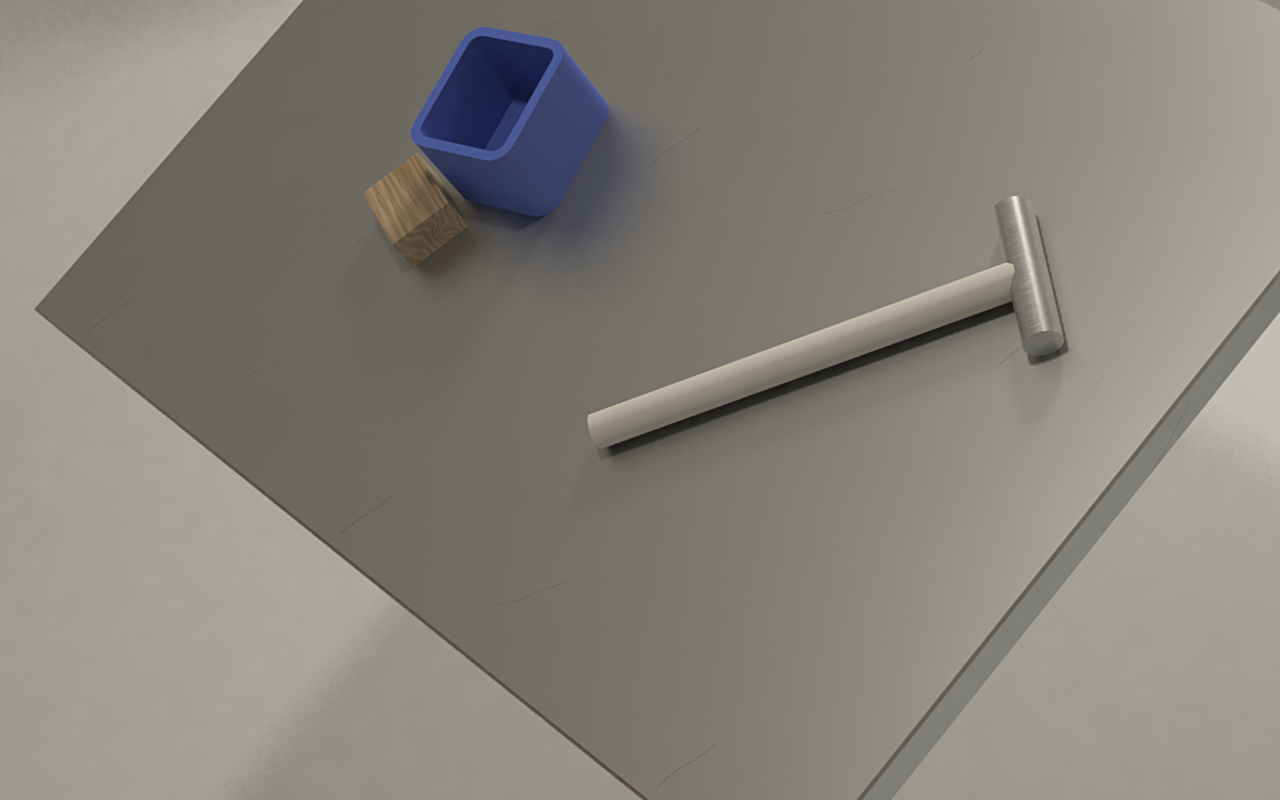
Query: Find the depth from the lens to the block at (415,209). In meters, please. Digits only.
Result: 2.07
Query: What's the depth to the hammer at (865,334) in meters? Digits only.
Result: 1.84
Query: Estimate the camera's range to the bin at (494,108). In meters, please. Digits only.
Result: 2.11
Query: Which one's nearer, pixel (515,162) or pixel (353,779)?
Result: pixel (515,162)
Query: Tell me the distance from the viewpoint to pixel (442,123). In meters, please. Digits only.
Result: 2.07
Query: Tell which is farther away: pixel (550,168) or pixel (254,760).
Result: pixel (254,760)
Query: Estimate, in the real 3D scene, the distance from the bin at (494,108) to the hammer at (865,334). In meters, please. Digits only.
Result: 0.41
